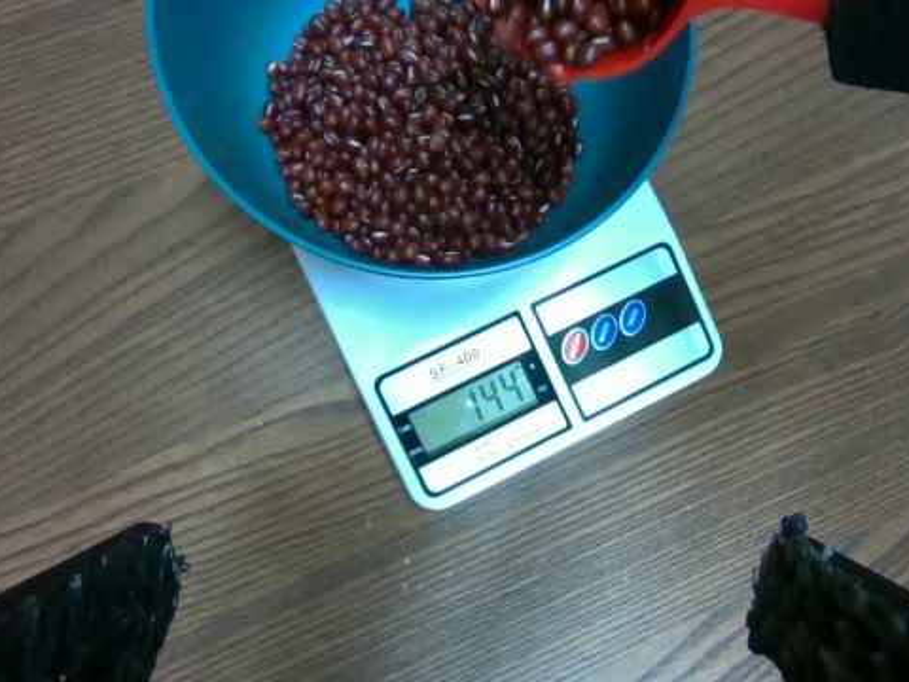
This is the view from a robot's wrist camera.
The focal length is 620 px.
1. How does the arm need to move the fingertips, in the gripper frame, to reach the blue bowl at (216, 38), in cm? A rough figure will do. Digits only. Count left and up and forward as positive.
+9, +7, +16
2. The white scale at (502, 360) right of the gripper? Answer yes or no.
yes
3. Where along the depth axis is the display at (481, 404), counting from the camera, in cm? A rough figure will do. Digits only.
26
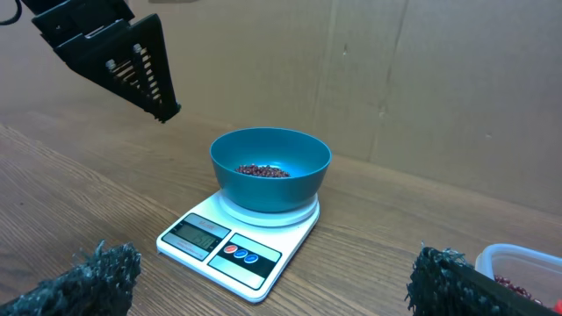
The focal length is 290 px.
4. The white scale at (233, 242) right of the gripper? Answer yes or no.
no
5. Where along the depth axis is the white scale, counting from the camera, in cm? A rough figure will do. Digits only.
34
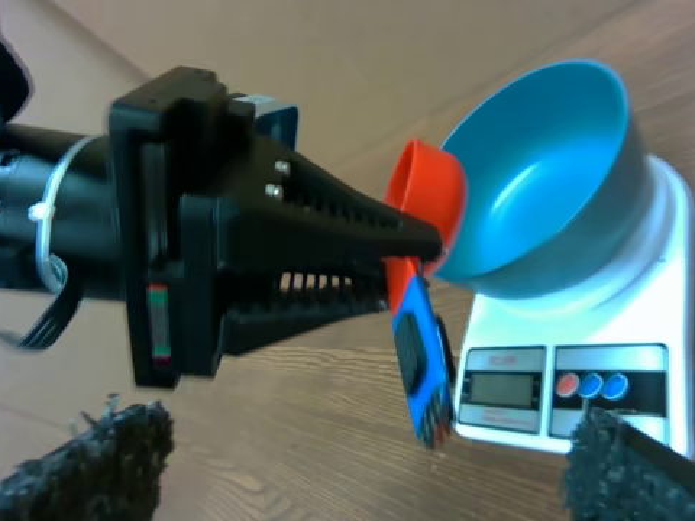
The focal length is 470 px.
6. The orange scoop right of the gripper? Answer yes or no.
yes
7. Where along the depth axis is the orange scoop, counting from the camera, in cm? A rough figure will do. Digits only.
18
